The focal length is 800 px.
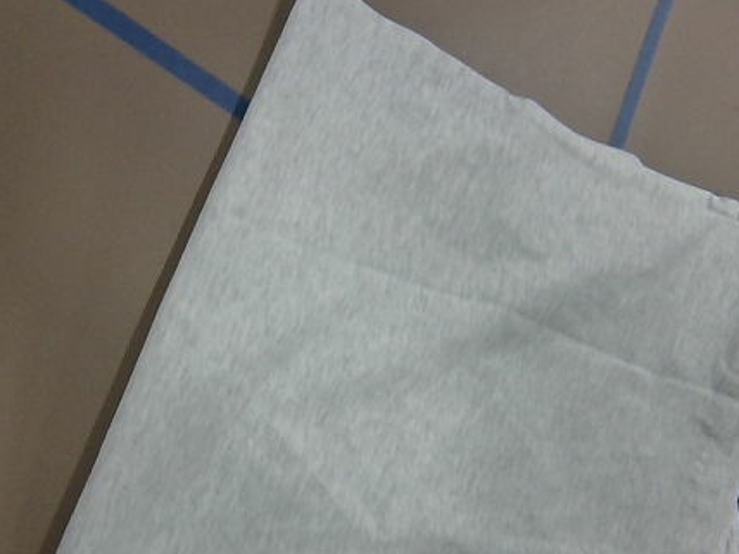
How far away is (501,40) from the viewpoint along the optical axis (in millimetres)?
415

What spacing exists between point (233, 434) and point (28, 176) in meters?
0.12

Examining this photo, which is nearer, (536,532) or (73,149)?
(73,149)

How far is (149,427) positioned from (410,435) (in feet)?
0.37

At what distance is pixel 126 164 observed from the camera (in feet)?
1.03

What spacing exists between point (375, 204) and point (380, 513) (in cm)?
13.1

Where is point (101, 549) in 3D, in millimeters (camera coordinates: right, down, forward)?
(-96, 97, 278)

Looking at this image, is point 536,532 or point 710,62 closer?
point 536,532

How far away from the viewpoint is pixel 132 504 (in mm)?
286

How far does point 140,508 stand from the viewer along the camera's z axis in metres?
0.29

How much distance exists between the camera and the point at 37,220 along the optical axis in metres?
0.30

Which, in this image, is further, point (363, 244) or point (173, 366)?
point (363, 244)

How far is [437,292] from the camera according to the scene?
1.179 feet

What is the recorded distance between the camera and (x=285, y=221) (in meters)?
0.33

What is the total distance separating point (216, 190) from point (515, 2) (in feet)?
0.66

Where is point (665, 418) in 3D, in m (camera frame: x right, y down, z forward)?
(0.147, 0.071, 0.405)

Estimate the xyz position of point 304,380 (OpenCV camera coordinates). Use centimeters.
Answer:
(-2.6, 4.2, 32.3)

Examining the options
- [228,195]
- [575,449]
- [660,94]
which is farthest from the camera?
[660,94]

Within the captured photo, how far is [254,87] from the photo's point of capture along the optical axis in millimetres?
341

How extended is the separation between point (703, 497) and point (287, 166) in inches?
10.40

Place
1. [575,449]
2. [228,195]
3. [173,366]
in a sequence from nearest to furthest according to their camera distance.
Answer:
[173,366] → [228,195] → [575,449]

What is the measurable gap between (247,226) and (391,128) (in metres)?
0.08

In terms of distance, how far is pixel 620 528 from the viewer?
0.38 meters
